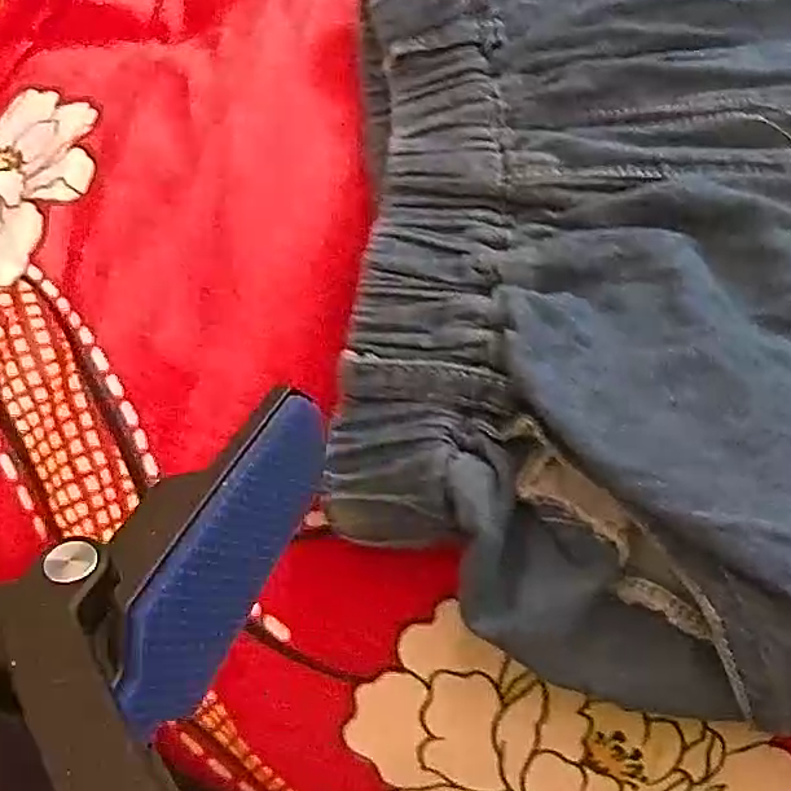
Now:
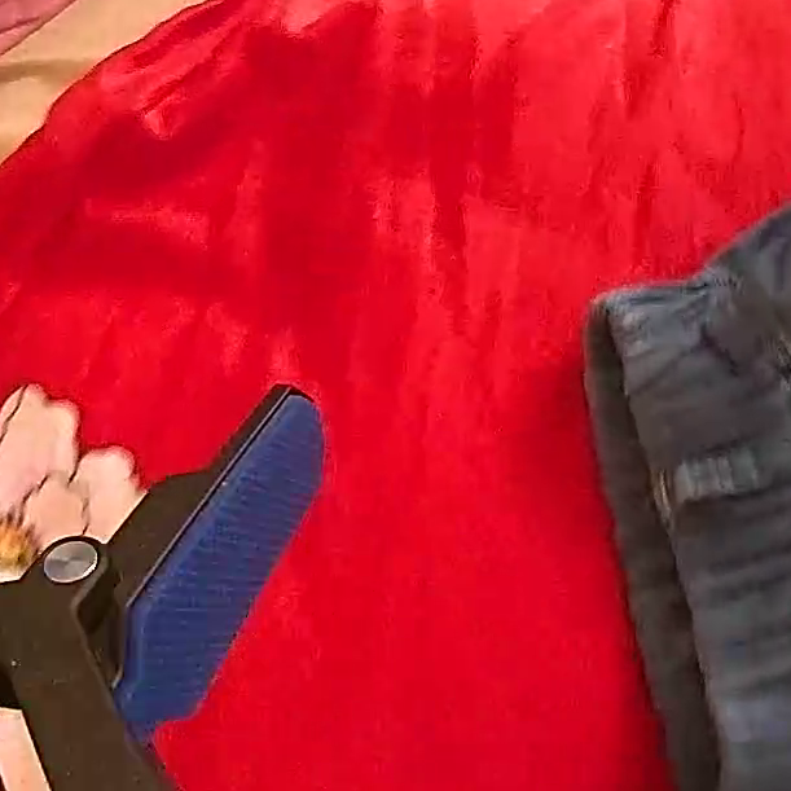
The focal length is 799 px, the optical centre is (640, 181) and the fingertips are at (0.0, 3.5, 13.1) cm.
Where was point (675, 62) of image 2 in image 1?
out of view
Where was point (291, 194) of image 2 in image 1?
out of view
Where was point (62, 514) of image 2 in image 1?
[41, 138]
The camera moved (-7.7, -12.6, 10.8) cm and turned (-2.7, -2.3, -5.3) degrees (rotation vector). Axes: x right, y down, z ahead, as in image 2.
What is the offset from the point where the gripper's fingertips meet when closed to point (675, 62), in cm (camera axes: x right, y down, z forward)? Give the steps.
In image 1: out of view, so can't triangulate
Depth ≈ 24.7 cm
Right of the camera = (x - centre x) × depth / focal length = (675 - 640) × 24.7 / 799 = 1.1 cm
Down from the camera = (y - centre y) × depth / focal length = (62 - 181) × 24.7 / 799 = -3.7 cm
From the fingertips = (right, down, depth) - fingertips = (1.1, -3.7, 24.7) - (0.0, 3.5, 13.1) = (1.1, -7.2, 11.6) cm
Between the fingers? no
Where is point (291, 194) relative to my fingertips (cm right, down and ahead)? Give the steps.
In image 1: out of view, so can't triangulate
Depth ≈ 20.0 cm
Right of the camera ≈ -9.3 cm
Down from the camera ≈ 0.4 cm
From the fingertips = (right, down, depth) - fingertips = (-9.3, 0.4, 20.0) - (0.0, 3.5, 13.1) = (-9.3, -3.1, 6.9) cm
Between the fingers? no
